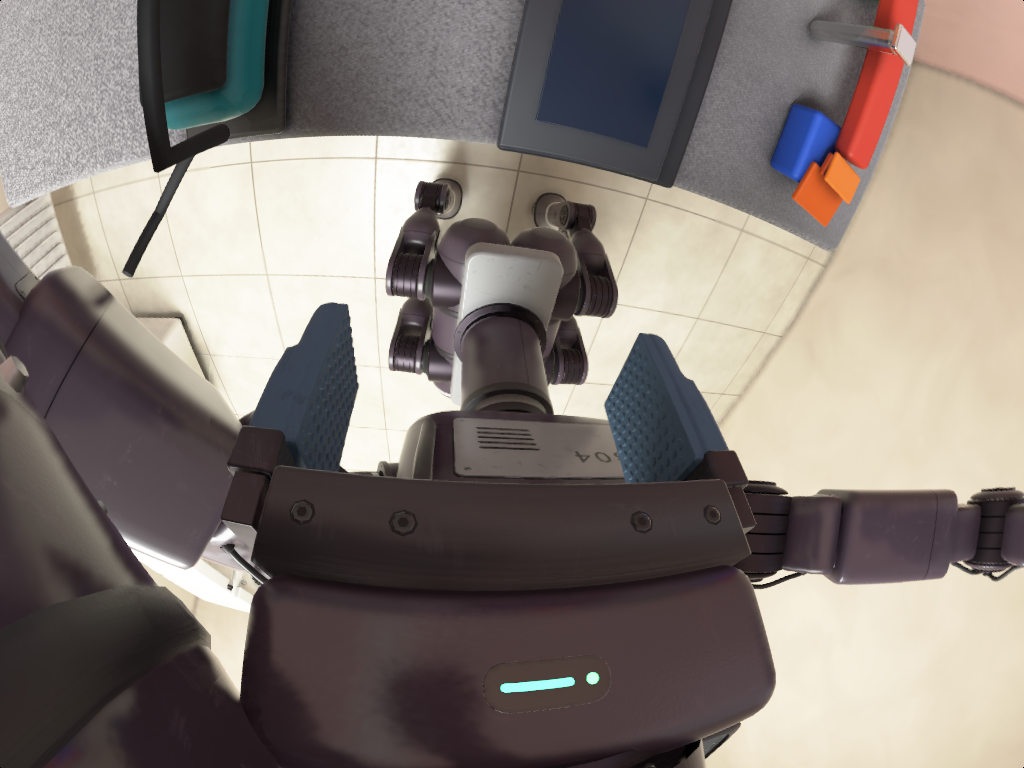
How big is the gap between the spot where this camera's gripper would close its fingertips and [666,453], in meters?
0.064

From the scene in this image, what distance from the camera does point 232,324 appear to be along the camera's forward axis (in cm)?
136.9

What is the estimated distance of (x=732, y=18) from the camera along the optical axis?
20.0 centimetres

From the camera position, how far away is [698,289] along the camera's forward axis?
56.86 inches

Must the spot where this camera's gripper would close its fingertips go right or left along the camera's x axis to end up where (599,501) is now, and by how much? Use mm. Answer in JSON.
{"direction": "right", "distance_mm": 23}

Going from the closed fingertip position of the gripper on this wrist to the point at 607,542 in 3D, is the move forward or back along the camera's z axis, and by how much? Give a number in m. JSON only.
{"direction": "back", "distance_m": 0.068}

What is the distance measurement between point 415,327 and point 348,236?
21.22 inches

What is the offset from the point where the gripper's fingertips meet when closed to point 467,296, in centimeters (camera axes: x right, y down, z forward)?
(-7.9, -16.0, 59.4)

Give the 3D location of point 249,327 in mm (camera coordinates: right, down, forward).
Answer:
(-1140, -245, 1394)

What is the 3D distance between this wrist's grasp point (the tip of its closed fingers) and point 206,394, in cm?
20.5

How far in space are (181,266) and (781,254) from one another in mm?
2534

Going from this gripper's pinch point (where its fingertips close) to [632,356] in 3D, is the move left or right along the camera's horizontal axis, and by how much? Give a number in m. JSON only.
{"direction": "right", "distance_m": 0.048}

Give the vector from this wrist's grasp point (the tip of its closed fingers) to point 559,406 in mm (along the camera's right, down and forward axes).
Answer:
(243, 120, 1777)

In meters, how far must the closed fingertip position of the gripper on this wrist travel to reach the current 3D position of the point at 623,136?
0.280

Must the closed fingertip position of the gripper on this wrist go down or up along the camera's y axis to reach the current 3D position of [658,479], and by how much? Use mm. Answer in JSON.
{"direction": "down", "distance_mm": 37}

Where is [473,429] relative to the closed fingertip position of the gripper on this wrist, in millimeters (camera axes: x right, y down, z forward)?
(-33, 55, 263)

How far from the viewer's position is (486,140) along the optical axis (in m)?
0.305

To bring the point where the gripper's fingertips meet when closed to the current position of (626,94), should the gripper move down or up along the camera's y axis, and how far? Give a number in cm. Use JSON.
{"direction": "up", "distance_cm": 23.8}

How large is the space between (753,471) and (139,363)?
2.313 metres

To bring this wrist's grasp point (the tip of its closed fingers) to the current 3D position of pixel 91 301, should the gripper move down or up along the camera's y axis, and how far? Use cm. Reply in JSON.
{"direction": "up", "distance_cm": 3.4}
